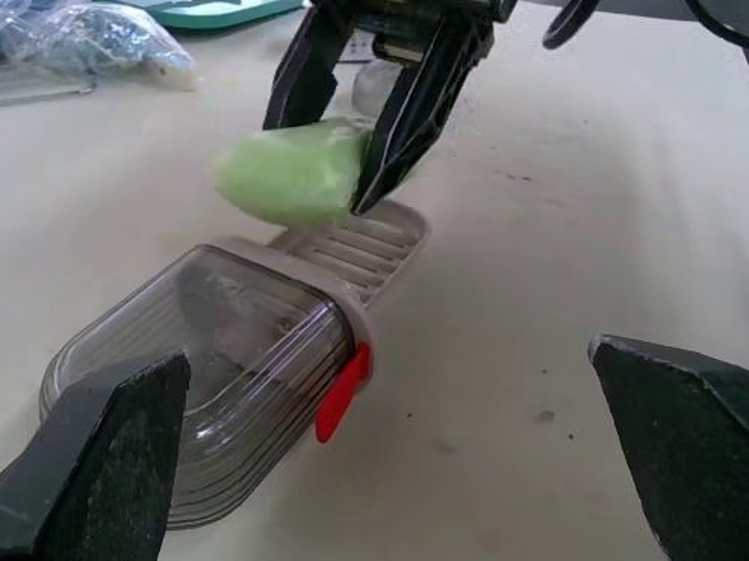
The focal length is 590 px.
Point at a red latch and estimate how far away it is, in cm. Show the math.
Location: (341, 392)
Endpoints: (316, 434), (369, 348)
Size in the image = √((369 − 316)² + (434 − 348)²) = 101 px
True size ≈ 3.0 cm
Depth = focal length × true size ÷ size in the image = 590 × 3.0 ÷ 101 = 17.5 cm
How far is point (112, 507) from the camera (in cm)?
6.8
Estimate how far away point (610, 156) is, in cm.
34.1
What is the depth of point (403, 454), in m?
0.174
